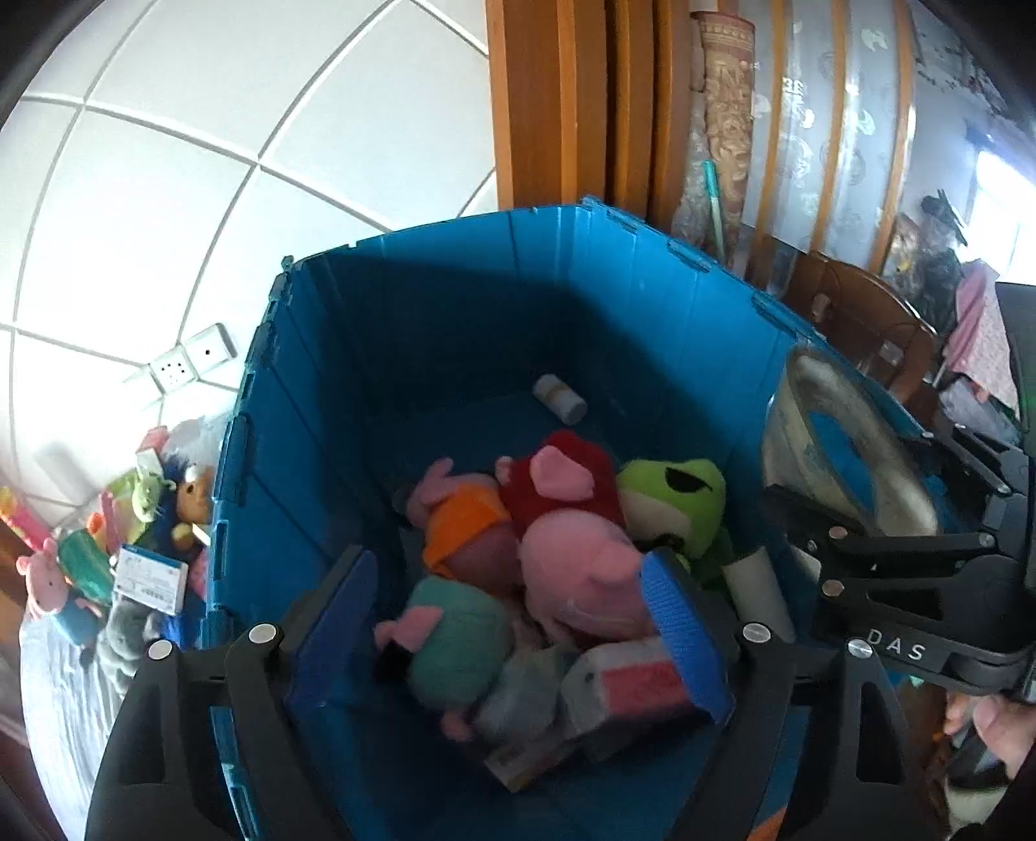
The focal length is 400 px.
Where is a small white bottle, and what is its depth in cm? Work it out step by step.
Location: (561, 395)
Edge pixels: (538, 378), (581, 419)
Size in the image = sqrt((581 - 538)^2 + (419 - 378)^2) = 59 px
True size: about 9.1 cm
Depth = focal length * true size / size in the image = 400 * 9.1 / 59 = 61.7 cm
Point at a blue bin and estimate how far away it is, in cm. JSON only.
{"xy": [518, 217], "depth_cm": 45.9}
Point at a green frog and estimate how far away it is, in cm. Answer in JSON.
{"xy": [674, 499], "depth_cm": 32.3}
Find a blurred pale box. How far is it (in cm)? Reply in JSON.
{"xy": [622, 686], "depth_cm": 19.3}
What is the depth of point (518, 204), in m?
0.678
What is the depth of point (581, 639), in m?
0.231
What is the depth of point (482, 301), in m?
0.520
